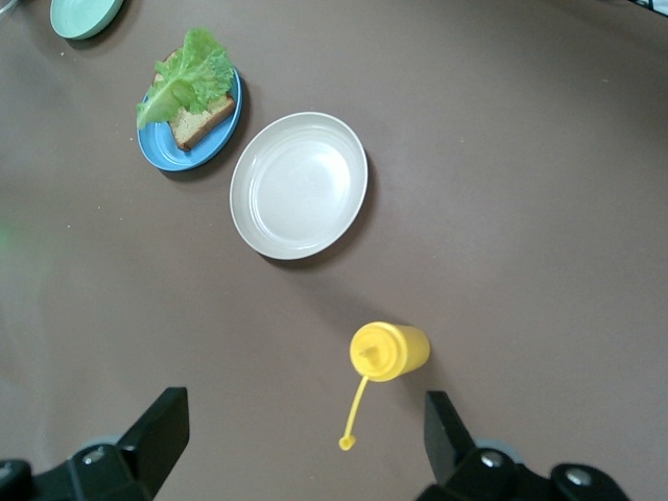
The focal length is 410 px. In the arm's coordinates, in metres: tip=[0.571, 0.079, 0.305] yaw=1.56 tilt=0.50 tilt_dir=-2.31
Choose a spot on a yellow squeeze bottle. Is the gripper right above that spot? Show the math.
Yellow squeeze bottle: pixel (386, 350)
Spot straight below the gripper: (403, 368)
Offset right in the image ≈ -0.009 m
Offset up in the image ≈ 0.014 m
Image right, in the arm's axes = (cos(yaw), sin(yaw)) = (cos(1.56), sin(1.56)) = (0.011, 1.000)
Image up, in the arm's axes = (-sin(yaw), cos(yaw)) = (-1.000, 0.011)
Move = offset right * image right + offset up * image up = -0.009 * (0.011, 1.000) + 0.014 * (-1.000, 0.011) = (-0.014, -0.009) m
Goal = tip + move = (0.571, 0.079) + (-0.014, -0.009) = (0.557, 0.070) m
Distance to move = sqrt((-0.014)^2 + (-0.009)^2) = 0.017 m
Lined up (within 0.02 m)? 0.017 < 0.02, so yes
